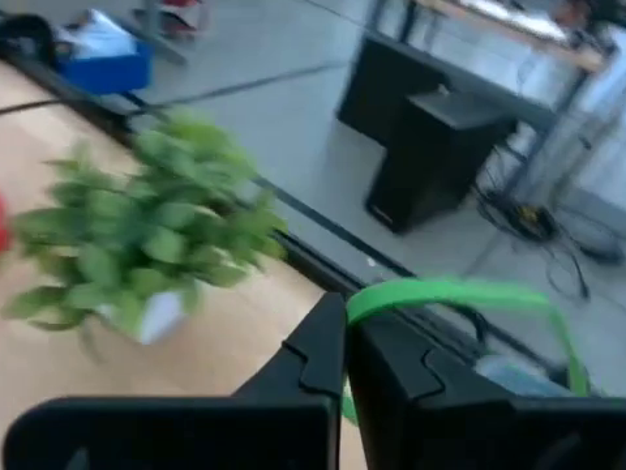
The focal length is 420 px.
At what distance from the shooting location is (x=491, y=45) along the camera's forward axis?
2828 mm

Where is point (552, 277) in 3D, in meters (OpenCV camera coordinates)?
(1.139, 0.203, 2.036)

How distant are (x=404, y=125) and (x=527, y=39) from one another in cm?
87.5

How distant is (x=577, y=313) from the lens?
1.87 metres

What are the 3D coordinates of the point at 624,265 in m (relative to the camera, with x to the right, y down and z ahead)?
(1.657, 0.164, 2.283)

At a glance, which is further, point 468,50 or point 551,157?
point 468,50

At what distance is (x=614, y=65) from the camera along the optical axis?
2.23 meters

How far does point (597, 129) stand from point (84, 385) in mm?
2860

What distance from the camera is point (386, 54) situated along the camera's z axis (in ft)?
7.61

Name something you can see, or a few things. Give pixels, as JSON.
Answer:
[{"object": "green rubber band", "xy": [468, 307]}]

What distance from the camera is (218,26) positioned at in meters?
3.37

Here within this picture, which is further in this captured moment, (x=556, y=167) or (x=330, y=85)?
(x=330, y=85)

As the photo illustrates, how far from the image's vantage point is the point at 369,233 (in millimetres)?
1890

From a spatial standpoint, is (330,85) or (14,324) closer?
(14,324)

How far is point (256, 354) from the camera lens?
0.32m

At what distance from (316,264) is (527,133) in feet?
7.68

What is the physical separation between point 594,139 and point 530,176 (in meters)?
0.42

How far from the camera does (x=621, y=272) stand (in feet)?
7.32
